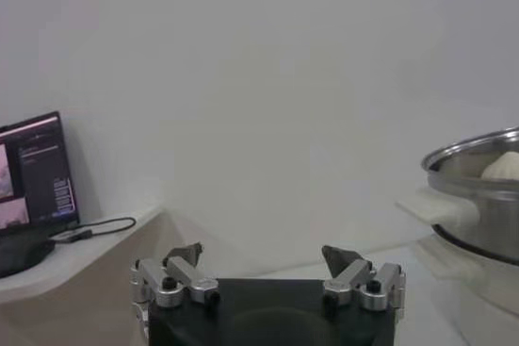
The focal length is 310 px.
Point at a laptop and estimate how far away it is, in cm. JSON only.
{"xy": [11, 198], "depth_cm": 70.5}
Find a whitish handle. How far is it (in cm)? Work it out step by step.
Position in the image: (436, 207)
Endpoints: (403, 198), (478, 221)
Size in pixels = √((478 − 403)² + (221 − 198)²) = 78 px
Real size ≈ 7.9 cm
Distance = focal length × real size ÷ size in pixels = 310 × 7.9 ÷ 78 = 31.4 cm
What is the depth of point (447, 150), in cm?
40.9
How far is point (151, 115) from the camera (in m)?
0.671
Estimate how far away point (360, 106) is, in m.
0.607
